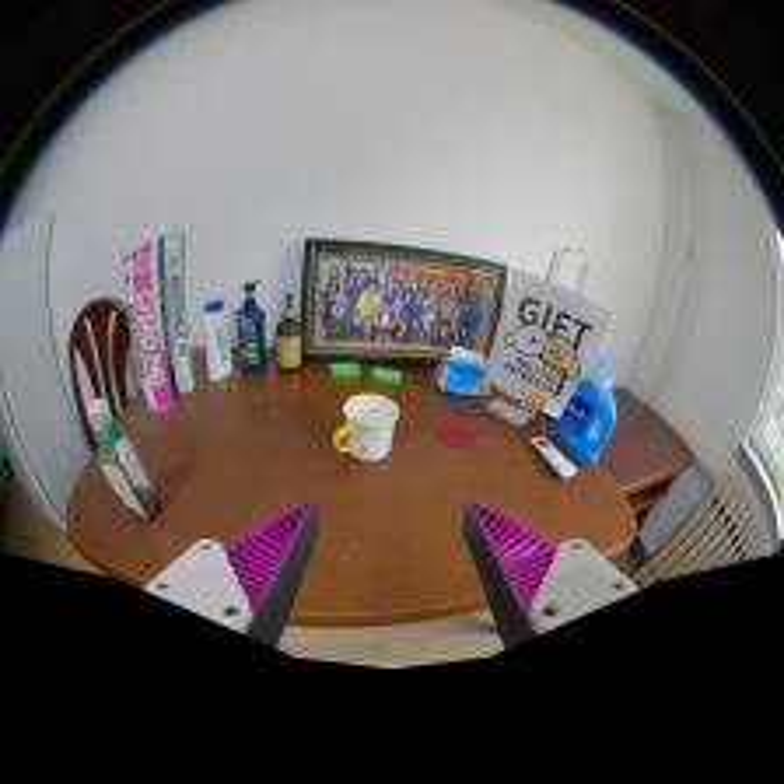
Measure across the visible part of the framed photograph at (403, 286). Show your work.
True size ~ 32.3 cm
Opposite edges: (398, 359), (406, 247)
Size in the image = sqrt((406 - 398)**2 + (359 - 247)**2) = 112 px
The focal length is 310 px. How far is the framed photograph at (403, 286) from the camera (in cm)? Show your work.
Depth = focal length * true size / size in the image = 310 * 32.3 / 112 = 89.4 cm
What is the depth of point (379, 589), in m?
0.335
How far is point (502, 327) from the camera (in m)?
0.803
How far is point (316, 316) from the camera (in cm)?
81.3
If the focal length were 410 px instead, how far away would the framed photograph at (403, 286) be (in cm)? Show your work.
Depth = focal length * true size / size in the image = 410 * 32.3 / 112 = 118.2 cm
